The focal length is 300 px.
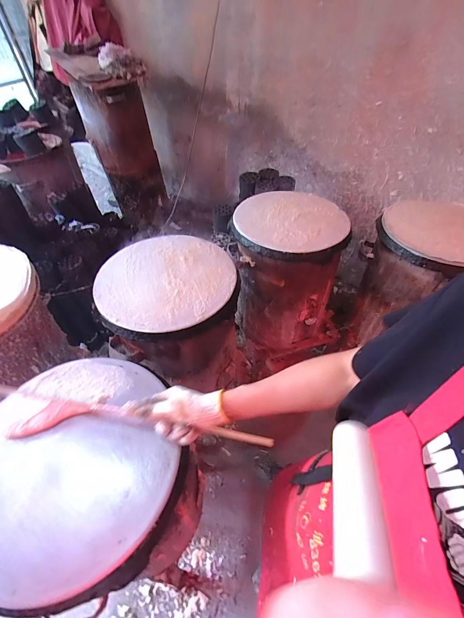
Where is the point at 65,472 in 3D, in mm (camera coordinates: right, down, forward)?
(-279, 275, 501)

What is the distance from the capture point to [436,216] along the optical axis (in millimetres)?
1044

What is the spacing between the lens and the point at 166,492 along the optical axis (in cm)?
48.3

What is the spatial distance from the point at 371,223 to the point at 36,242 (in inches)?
67.87

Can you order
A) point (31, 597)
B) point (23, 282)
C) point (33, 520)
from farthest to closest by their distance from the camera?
1. point (23, 282)
2. point (33, 520)
3. point (31, 597)

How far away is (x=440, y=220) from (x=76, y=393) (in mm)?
1205

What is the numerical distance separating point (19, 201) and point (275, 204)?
110.8 cm

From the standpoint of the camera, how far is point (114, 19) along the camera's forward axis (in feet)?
5.995

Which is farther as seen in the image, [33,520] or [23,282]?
[23,282]

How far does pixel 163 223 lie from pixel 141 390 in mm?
1998

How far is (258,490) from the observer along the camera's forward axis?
48.97 inches

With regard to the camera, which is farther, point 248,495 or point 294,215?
point 248,495

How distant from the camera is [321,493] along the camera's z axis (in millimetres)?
410

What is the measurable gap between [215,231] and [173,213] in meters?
1.073

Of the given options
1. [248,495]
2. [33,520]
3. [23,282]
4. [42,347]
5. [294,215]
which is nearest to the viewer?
[33,520]

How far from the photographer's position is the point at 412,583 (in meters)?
0.195

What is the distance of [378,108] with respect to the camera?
1398mm

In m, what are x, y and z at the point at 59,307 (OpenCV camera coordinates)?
(-0.786, -0.007, 1.363)

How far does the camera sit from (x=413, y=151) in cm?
142.1

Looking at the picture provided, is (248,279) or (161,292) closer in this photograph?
(161,292)

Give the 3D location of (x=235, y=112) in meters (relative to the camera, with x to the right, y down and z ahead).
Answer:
(0.019, -1.107, 1.686)

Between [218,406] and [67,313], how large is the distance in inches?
47.81

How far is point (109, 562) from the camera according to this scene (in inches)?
16.67
